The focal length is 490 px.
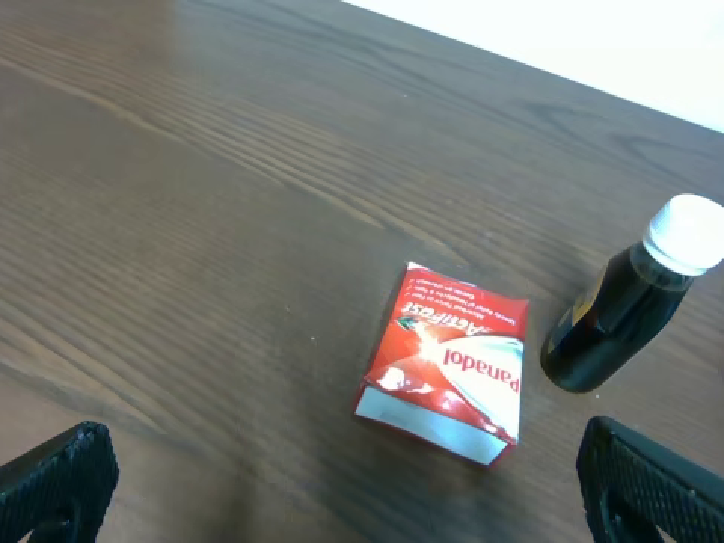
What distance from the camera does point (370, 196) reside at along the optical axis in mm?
353

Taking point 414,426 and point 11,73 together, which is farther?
point 11,73

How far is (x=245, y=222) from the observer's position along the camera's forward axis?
0.312 metres

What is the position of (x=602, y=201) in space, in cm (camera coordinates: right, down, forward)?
(19.3, -5.7, 40.5)

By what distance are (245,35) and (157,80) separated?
0.125 m

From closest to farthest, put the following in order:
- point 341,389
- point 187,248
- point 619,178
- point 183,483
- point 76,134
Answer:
point 183,483 < point 341,389 < point 187,248 < point 76,134 < point 619,178

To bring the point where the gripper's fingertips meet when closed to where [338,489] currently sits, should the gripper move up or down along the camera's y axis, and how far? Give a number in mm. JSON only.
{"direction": "down", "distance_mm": 62}

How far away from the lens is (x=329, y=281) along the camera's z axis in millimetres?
293

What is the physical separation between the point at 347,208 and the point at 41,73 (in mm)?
279

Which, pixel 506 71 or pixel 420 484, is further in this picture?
pixel 506 71

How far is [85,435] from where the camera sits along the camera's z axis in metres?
0.084

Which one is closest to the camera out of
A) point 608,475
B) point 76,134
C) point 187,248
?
point 608,475

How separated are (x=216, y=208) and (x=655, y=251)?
244mm

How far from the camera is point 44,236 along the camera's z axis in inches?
10.79

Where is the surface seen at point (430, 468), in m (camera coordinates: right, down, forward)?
(0.031, 0.092, 0.229)

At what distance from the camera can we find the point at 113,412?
8.52 inches

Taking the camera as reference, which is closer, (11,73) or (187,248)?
(187,248)

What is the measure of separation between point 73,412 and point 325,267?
0.153 meters

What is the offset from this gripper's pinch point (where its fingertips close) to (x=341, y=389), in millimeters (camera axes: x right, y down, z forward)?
(-5, 26, 152)

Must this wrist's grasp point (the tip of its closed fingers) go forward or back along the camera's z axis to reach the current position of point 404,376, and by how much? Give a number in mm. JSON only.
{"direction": "forward", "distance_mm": 127}

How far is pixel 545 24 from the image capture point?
53.1 centimetres

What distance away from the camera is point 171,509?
0.196m

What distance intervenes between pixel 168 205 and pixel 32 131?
124 millimetres

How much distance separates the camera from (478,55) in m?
0.554

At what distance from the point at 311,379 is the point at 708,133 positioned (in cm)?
51.3

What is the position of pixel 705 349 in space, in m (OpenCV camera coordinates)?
(0.214, 0.049, 0.315)

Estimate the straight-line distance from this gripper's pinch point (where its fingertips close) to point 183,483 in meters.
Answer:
0.140
